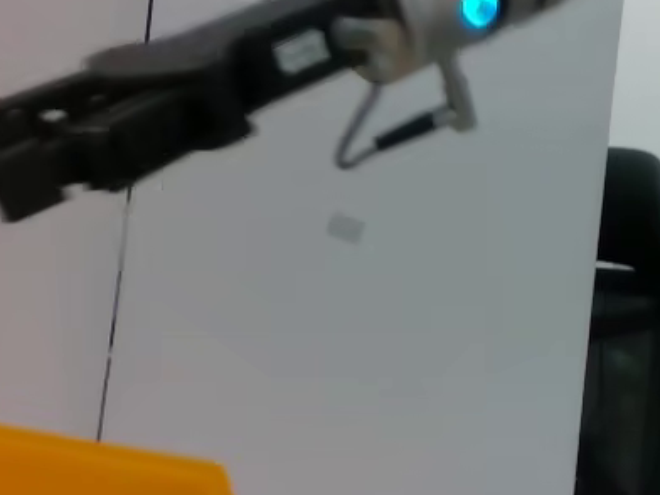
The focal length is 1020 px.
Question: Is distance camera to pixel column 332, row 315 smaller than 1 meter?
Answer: yes

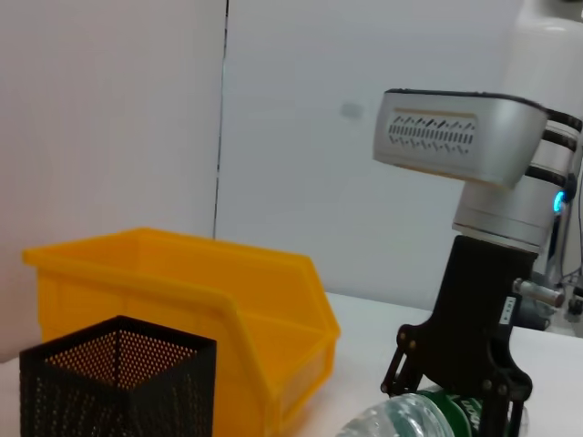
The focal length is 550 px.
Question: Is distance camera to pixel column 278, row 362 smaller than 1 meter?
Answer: yes

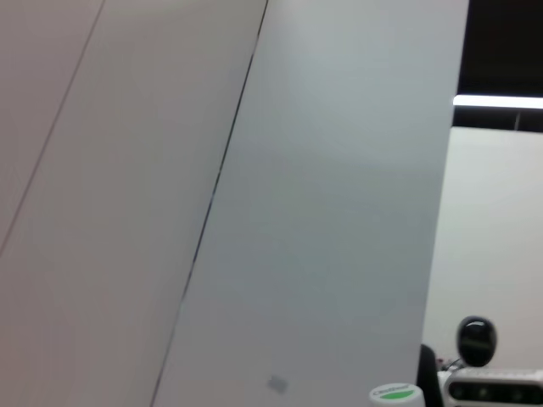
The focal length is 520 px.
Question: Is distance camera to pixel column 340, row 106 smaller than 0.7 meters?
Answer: no

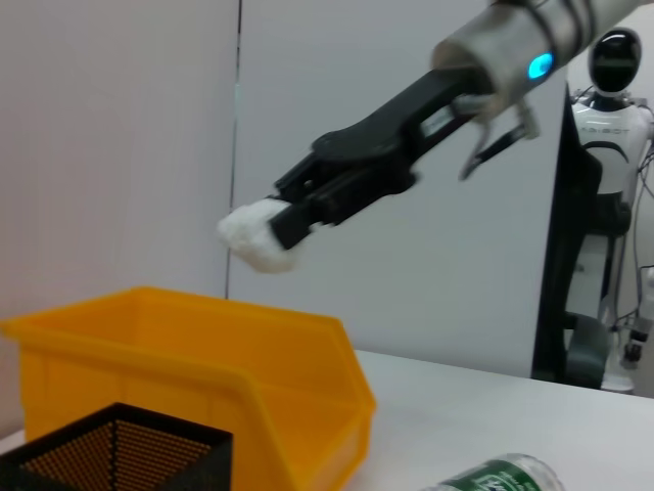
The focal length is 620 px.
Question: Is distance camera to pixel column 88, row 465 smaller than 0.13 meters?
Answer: no

